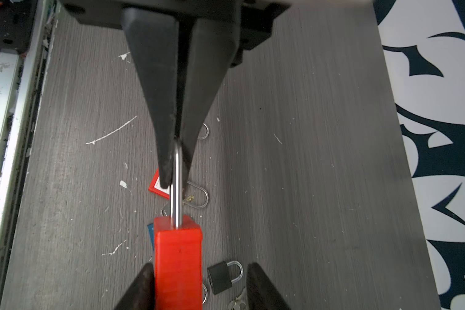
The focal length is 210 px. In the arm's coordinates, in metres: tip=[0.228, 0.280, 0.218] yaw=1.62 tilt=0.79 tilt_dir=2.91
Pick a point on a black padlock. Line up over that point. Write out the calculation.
Black padlock: pixel (219, 280)
Going straight down, the gripper lands at: (201, 272)
Gap right in the image ≈ 0.083 m
Gap up in the image ≈ -0.054 m
Image right, in the arm's axes = (cos(yaw), sin(yaw)) = (cos(1.62), sin(1.62)) = (-0.049, 0.999)
Image up, in the arm's axes = (-sin(yaw), cos(yaw)) = (-0.999, -0.049)
Move = gap right × image right + gap up × image up = 0.083 × (-0.049, 0.999) + (-0.054) × (-0.999, -0.049) = (0.050, 0.086) m
Target = tip + move = (0.228, 0.280) + (0.050, 0.086) = (0.278, 0.366) m
Length of the move = √(0.050² + 0.086²) = 0.099 m
Lined up before the move (within 0.02 m)? 0.099 ≥ 0.02, so no
